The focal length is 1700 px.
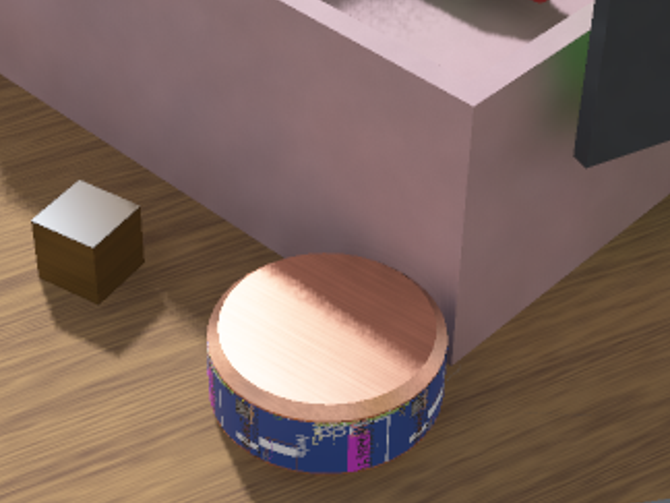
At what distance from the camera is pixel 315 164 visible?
0.634 metres

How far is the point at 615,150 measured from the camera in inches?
23.22

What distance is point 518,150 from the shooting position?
1.946 feet

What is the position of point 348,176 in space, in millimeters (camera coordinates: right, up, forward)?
(5, 27, 623)

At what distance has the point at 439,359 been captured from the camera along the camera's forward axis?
23.30 inches

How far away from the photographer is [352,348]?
591 mm

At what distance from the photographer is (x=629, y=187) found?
680mm

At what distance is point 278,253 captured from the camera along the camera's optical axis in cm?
68.1

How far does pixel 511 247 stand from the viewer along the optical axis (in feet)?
2.052

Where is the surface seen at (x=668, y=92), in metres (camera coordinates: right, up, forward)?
(0.116, 0.055, 0.585)

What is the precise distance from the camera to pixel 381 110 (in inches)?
23.25
